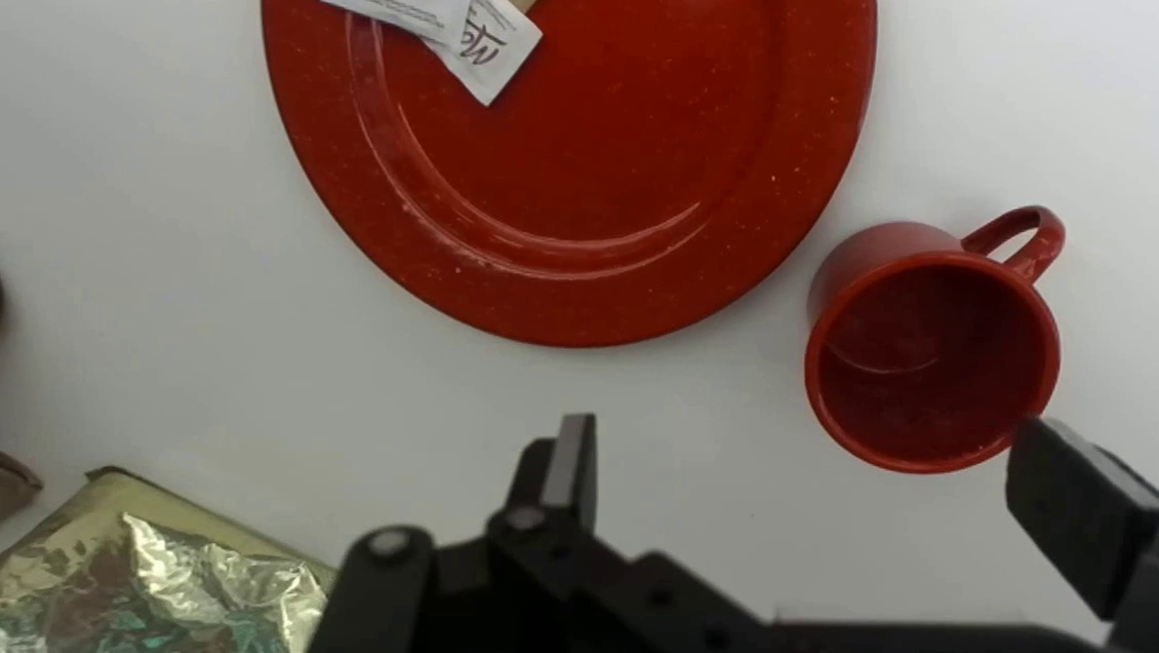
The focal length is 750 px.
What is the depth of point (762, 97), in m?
0.330
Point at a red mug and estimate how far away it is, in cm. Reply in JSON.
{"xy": [931, 344], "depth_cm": 36.5}
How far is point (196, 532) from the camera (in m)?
0.437
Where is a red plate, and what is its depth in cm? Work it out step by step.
Position in the image: (576, 210)
Opposite edges: (305, 168), (843, 168)
Span in the image = 843 - 305 = 538 px
Real span: about 24.6 cm
Depth = focal length * real span / span in the image = 750 * 24.6 / 538 = 34.3 cm
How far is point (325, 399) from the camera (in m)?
0.426
